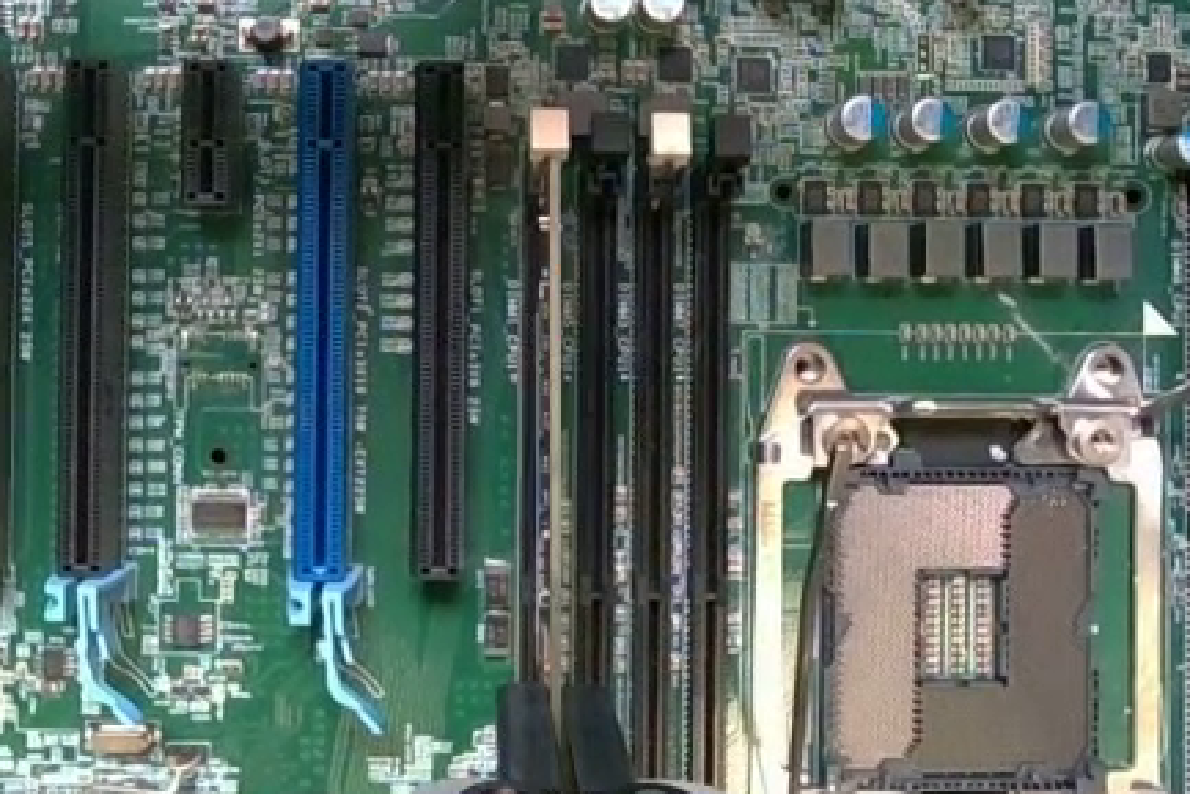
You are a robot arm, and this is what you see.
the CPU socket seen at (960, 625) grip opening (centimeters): 4.8
